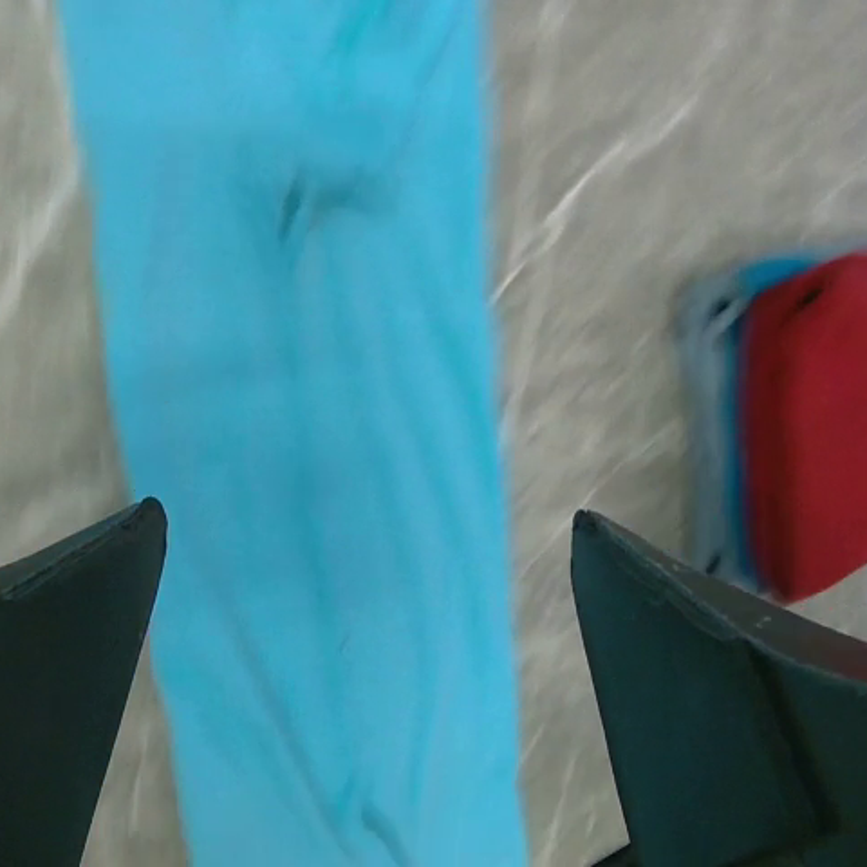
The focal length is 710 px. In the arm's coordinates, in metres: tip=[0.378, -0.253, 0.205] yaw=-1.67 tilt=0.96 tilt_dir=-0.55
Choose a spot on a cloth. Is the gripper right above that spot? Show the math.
Cloth: pixel (289, 149)
Where the gripper would land: (151, 456)
Offset right in the image ≈ 0.061 m
Offset up in the image ≈ 0.144 m
Image right, in the arm's axes = (cos(yaw), sin(yaw)) = (cos(-1.67), sin(-1.67)) = (-0.099, -0.995)
Image up, in the arm's axes = (-sin(yaw), cos(yaw)) = (0.995, -0.099)
Move = offset right × image right + offset up × image up = 0.061 × (-0.099, -0.995) + 0.144 × (0.995, -0.099) = (0.137, -0.075) m
Goal = tip + move = (0.378, -0.253) + (0.137, -0.075) = (0.515, -0.328) m
Distance to move = √(0.137² + (-0.075)²) = 0.156 m
Lined up (within 0.02 m)? 0.156 ≥ 0.02, so no
